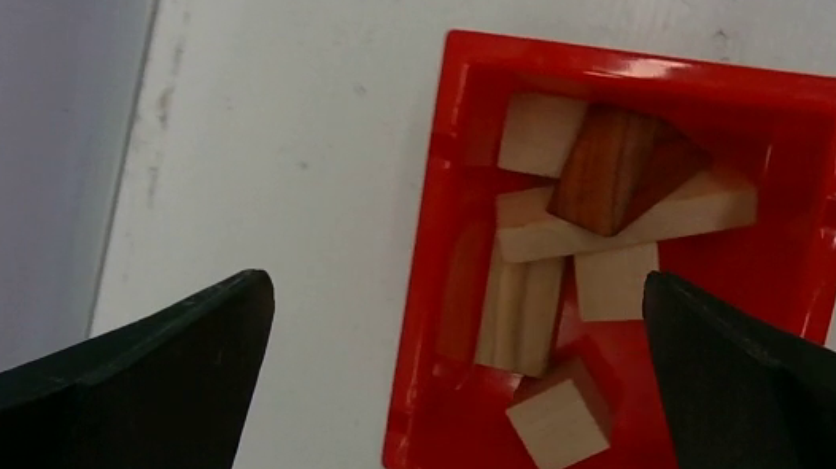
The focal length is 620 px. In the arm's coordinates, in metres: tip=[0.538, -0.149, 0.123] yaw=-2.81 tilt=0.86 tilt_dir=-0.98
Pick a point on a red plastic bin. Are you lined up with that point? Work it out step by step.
Red plastic bin: pixel (795, 131)
Spot straight below the gripper: (528, 277)
Gap right in the image ≈ 0.089 m
Gap up in the image ≈ 0.050 m
Image right, in the arm's axes = (cos(yaw), sin(yaw)) = (cos(-2.81), sin(-2.81)) = (-0.946, -0.326)
Image up, in the arm's axes = (-sin(yaw), cos(yaw)) = (0.326, -0.946)
Move = gap right × image right + gap up × image up = 0.089 × (-0.946, -0.326) + 0.050 × (0.326, -0.946) = (-0.068, -0.076) m
New position = tip + move = (0.538, -0.149) + (-0.068, -0.076) = (0.470, -0.225) m
Length of the move = √((-0.068)² + (-0.076)²) = 0.102 m
Lined up (within 0.02 m)? 0.102 ≥ 0.02, so no
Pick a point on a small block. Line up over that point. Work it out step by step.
Small block: pixel (611, 275)
Spot straight below the gripper: (528, 277)
Gap right in the image ≈ 0.031 m
Gap up in the image ≈ 0.002 m
Image right, in the arm's axes = (cos(yaw), sin(yaw)) = (cos(-2.81), sin(-2.81)) = (-0.946, -0.326)
Image up, in the arm's axes = (-sin(yaw), cos(yaw)) = (0.326, -0.946)
Move = gap right × image right + gap up × image up = 0.031 × (-0.946, -0.326) + 0.002 × (0.326, -0.946) = (-0.029, -0.012) m
New position = tip + move = (0.538, -0.149) + (-0.029, -0.012) = (0.509, -0.161) m
Length of the move = √((-0.029)² + (-0.012)²) = 0.031 m
Lined up before moving (within 0.02 m)? 0.031 ≥ 0.02, so no
